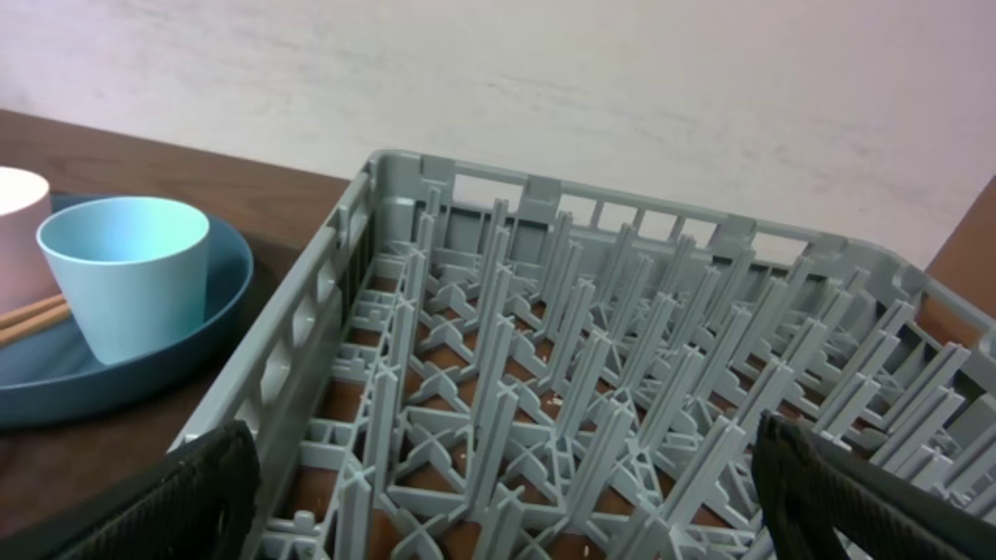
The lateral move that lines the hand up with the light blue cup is 0.218m to the left.
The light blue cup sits 0.292m from the camera.
